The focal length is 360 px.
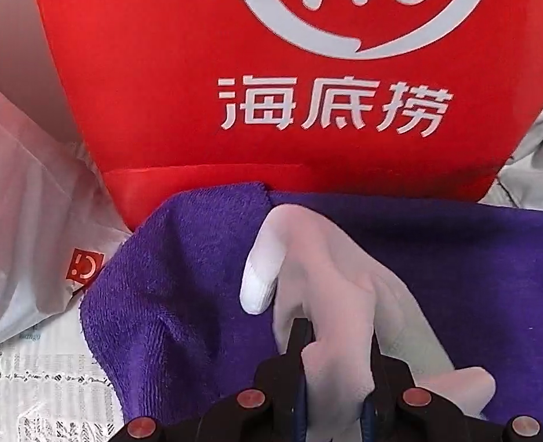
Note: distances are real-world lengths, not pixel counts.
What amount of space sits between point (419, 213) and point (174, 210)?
0.13m

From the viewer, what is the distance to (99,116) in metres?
0.14

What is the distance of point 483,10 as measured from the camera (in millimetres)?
94

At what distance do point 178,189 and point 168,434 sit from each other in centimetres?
12.5

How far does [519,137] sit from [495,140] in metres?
0.02

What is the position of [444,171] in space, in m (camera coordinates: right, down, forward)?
(0.091, -0.027, 0.172)

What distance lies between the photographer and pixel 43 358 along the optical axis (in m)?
0.16

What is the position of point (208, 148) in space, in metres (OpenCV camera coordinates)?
(-0.029, -0.032, 0.156)

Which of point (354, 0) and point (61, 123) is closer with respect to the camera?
point (354, 0)

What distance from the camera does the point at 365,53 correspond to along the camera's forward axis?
115 millimetres

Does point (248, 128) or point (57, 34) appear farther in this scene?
point (248, 128)

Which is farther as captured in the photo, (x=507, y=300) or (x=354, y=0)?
(x=507, y=300)

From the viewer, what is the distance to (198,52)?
11.4 centimetres

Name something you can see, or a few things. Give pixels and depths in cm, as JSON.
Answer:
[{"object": "purple towel", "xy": [510, 276], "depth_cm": 19.2}, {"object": "white glove", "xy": [325, 276], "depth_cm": 11.0}, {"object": "red paper bag", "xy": [336, 10], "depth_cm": 10.1}]

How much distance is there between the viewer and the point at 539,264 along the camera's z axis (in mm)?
198

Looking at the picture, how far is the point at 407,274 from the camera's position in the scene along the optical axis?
0.19m

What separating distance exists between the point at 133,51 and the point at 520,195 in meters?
0.27

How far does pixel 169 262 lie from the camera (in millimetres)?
155
